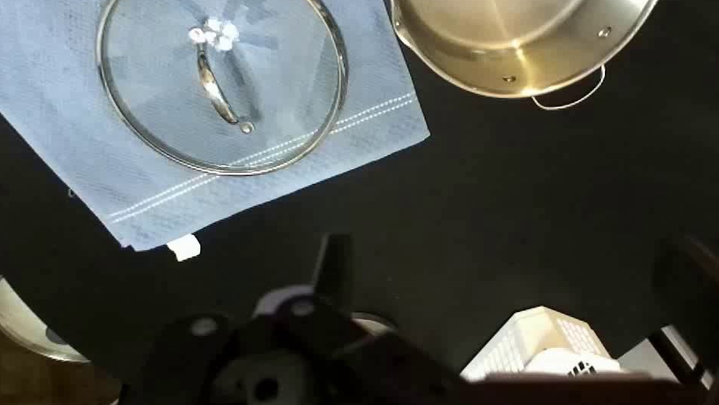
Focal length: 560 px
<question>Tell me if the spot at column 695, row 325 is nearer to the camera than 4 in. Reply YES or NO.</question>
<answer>NO</answer>
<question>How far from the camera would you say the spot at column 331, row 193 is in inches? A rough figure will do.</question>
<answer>approx. 28 in</answer>
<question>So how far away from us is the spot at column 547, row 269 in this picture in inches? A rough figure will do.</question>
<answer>approx. 31 in</answer>
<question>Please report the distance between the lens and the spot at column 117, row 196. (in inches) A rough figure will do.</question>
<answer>approx. 27 in</answer>
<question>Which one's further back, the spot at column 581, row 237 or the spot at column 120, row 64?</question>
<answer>the spot at column 581, row 237</answer>
